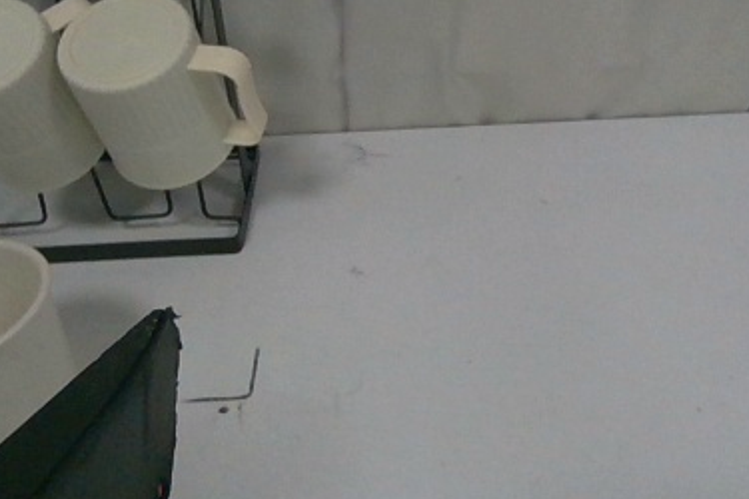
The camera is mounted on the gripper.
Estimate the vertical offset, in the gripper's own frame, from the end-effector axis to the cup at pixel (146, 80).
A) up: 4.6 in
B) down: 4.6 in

B)

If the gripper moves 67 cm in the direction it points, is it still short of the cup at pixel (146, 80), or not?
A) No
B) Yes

A)

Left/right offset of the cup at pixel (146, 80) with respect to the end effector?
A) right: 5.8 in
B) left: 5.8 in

B)

